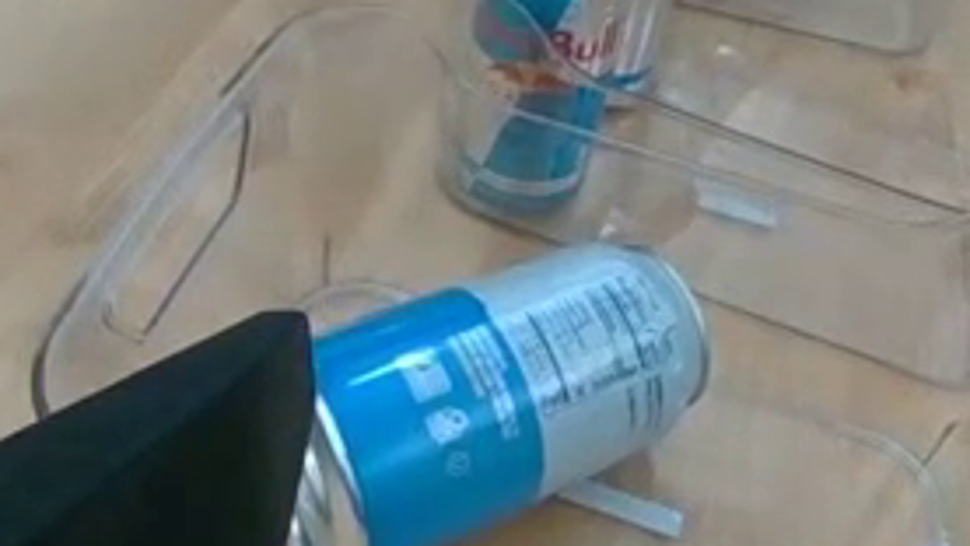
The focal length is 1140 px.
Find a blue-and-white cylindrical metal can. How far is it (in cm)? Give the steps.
Pixel: (509, 383)
Edges: (435, 295), (531, 502)
Size in the image = sqrt((531 - 435)**2 + (502 - 295)**2) = 228 px
Physical size ~ 6.1 cm
Depth = focal length * physical size / size in the image = 1140 * 6.1 / 228 = 30.5 cm
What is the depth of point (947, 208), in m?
0.492
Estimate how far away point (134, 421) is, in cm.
7.9
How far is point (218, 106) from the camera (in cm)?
44.3
